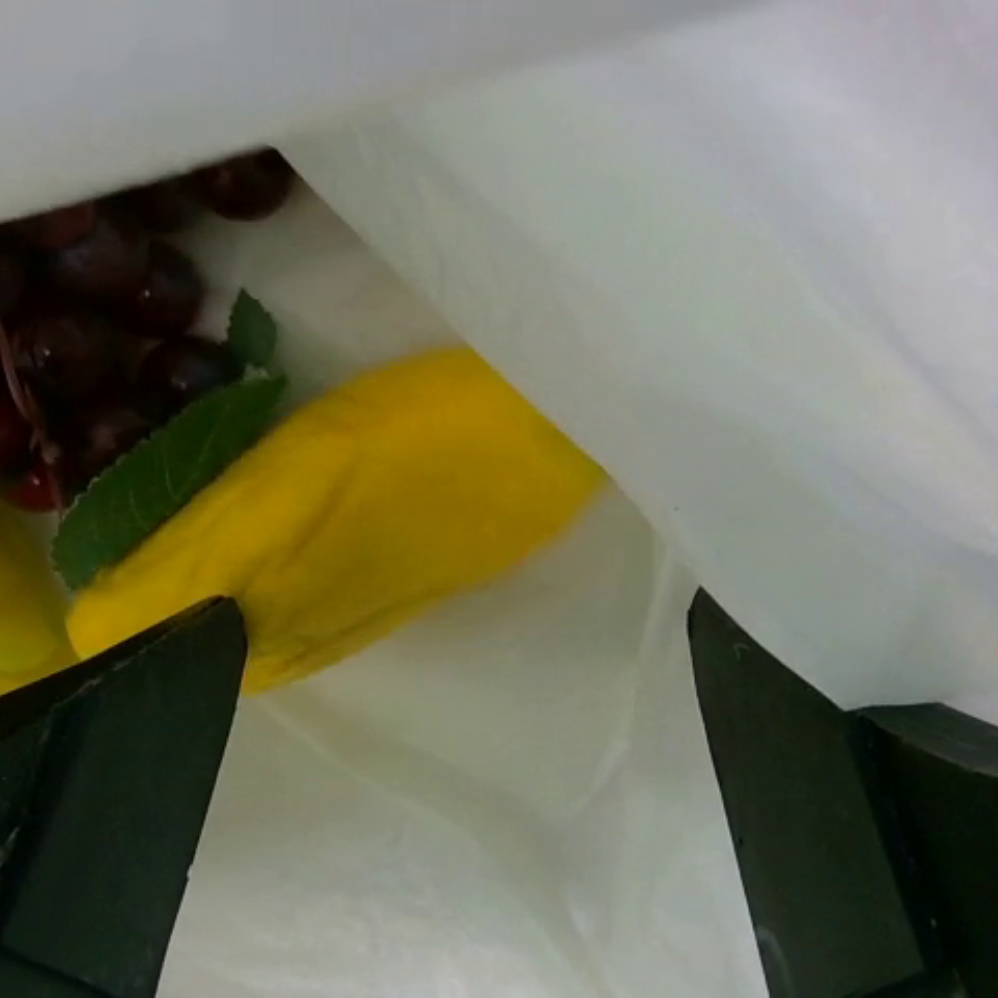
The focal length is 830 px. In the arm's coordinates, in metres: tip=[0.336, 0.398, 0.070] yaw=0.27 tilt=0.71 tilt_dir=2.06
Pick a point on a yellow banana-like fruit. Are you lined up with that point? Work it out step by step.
Yellow banana-like fruit: at (348, 522)
Spot straight below the gripper: (480, 590)
Offset right in the image ≈ -0.022 m
Offset up in the image ≈ 0.015 m
Image right, in the arm's axes = (cos(yaw), sin(yaw)) = (cos(0.27), sin(0.27)) = (0.964, 0.267)
Image up, in the arm's axes = (-sin(yaw), cos(yaw)) = (-0.267, 0.964)
Move = offset right · image right + offset up · image up = -0.022 · (0.964, 0.267) + 0.015 · (-0.267, 0.964) = (-0.025, 0.009) m
New position = tip + move = (0.336, 0.398) + (-0.025, 0.009) = (0.311, 0.407) m
Distance to move = √((-0.025)² + 0.009²) = 0.027 m
Lined up (within 0.02 m)? 0.027 ≥ 0.02, so no
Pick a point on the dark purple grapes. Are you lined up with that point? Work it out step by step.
Dark purple grapes: at (57, 344)
Spot straight below the gripper: (480, 590)
Offset right in the image ≈ -0.081 m
Offset up in the image ≈ 0.048 m
Image right, in the arm's axes = (cos(yaw), sin(yaw)) = (cos(0.27), sin(0.27)) = (0.964, 0.267)
Image up, in the arm's axes = (-sin(yaw), cos(yaw)) = (-0.267, 0.964)
Move = offset right · image right + offset up · image up = -0.081 · (0.964, 0.267) + 0.048 · (-0.267, 0.964) = (-0.091, 0.025) m
New position = tip + move = (0.336, 0.398) + (-0.091, 0.025) = (0.245, 0.423) m
Distance to move = √((-0.091)² + 0.025²) = 0.094 m
Lined up (within 0.02 m)? 0.094 ≥ 0.02, so no
